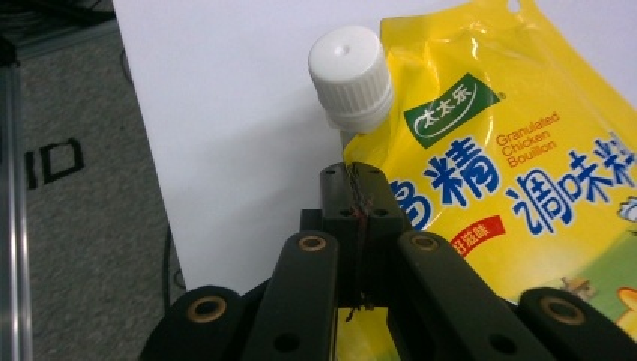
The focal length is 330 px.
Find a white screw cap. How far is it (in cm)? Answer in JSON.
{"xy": [350, 77], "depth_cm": 8.7}
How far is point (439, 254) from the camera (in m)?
0.069
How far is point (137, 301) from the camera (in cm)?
74.4
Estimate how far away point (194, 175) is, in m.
0.142
